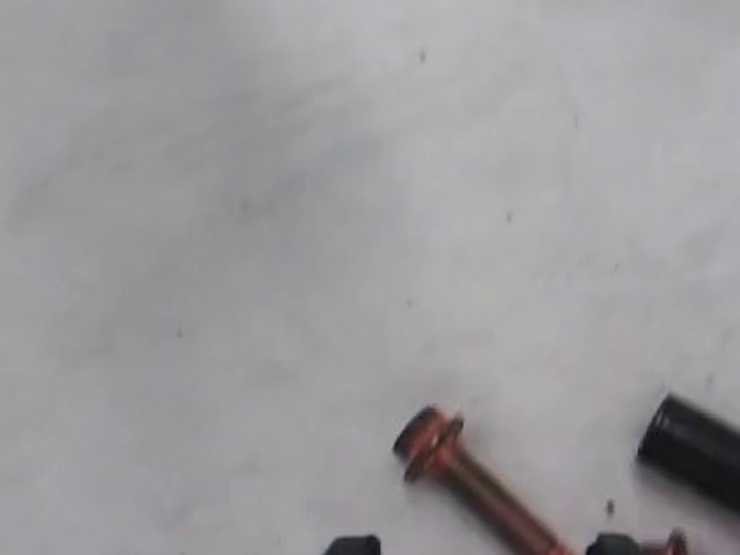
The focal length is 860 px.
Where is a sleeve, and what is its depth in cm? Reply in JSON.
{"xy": [717, 460], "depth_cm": 20.0}
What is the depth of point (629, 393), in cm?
21.9
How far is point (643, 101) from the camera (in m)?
0.234
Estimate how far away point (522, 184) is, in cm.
23.2
